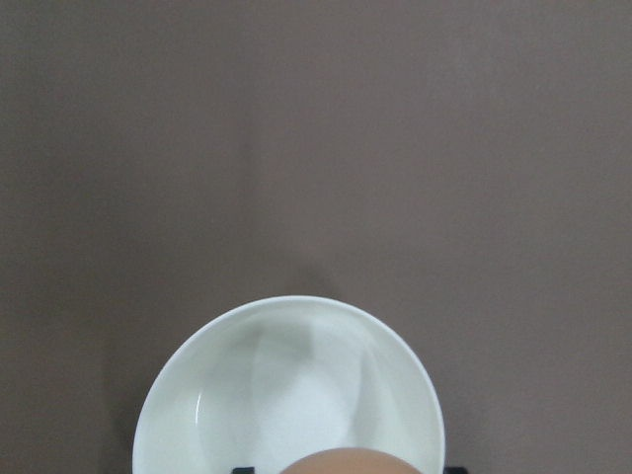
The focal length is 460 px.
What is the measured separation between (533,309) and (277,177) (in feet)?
0.50

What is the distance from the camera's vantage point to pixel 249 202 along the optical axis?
230 mm

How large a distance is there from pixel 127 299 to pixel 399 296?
5.29 inches

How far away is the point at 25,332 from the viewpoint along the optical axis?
0.21 meters

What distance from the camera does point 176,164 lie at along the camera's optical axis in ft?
0.75

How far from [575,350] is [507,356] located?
0.04 meters

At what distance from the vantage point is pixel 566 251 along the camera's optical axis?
247 mm

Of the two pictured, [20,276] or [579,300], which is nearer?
[20,276]

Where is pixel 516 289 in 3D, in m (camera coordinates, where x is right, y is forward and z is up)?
(0.106, 0.243, -0.027)

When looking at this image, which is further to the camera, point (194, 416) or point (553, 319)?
point (553, 319)

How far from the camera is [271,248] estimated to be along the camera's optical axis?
0.23 meters

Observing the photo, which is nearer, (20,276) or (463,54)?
(20,276)

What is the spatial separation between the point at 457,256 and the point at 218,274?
123 millimetres

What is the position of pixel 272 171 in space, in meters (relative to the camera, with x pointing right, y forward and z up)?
(-0.022, 0.232, 0.035)

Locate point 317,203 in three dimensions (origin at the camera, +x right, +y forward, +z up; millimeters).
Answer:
(1, 234, 18)

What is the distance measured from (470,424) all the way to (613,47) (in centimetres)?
22.3

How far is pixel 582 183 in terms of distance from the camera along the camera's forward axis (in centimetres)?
25.0

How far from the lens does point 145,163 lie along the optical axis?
0.740ft

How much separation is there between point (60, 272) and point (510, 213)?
0.23m

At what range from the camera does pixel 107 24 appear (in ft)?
0.74

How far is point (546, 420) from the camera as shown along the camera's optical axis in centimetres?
24.2
